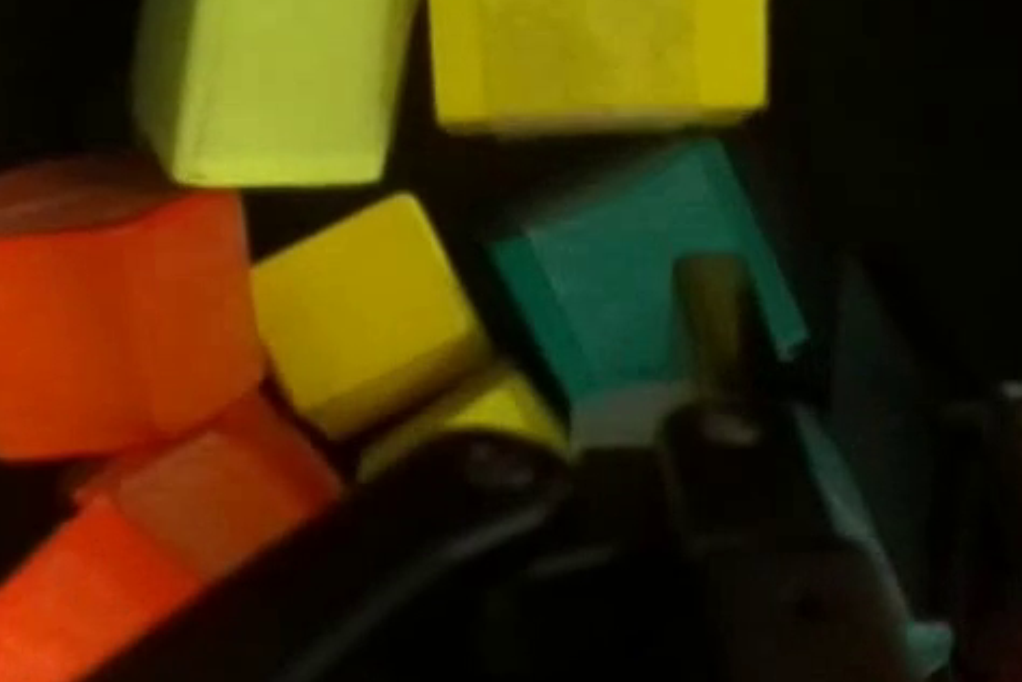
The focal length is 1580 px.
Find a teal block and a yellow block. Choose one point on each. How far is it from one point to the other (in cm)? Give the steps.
Teal block: pixel (587, 260), depth: about 20.8 cm
Yellow block: pixel (367, 318), depth: about 20.8 cm
Offset in the image plane: about 3.0 cm
Depth offset = 20.8 - 20.8 = 0.0 cm
Total distance = sqrt(offset in the image plane^2 + depth offset^2) = sqrt(3.0^2 + 0.0^2) = 3.0 cm
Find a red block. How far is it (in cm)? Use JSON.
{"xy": [78, 260], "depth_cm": 18.1}
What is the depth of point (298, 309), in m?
0.207
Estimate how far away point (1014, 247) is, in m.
0.204
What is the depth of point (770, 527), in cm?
10.6
